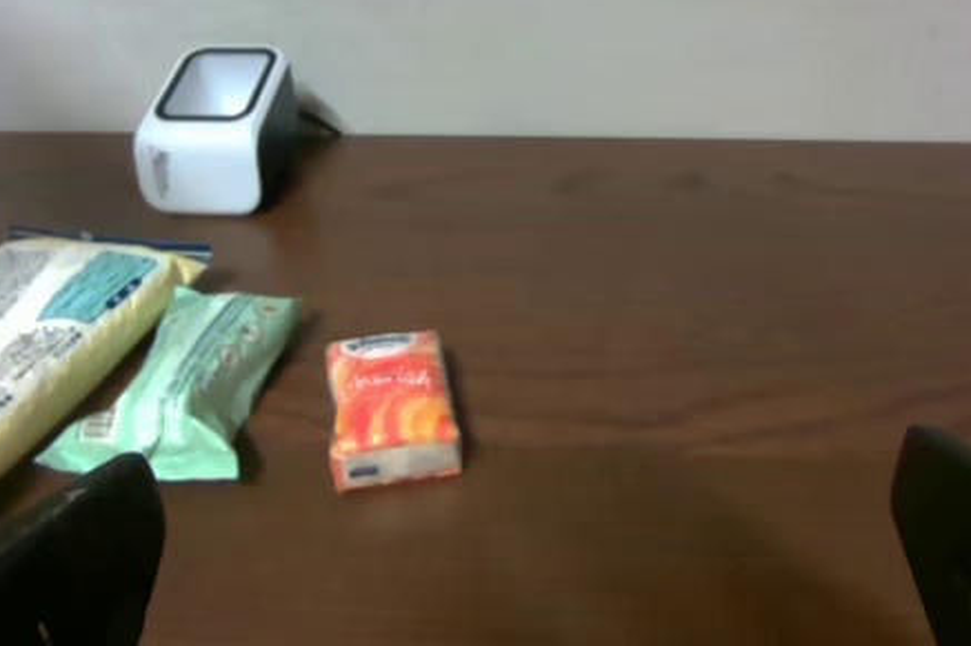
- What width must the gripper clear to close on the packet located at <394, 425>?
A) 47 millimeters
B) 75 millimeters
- A)
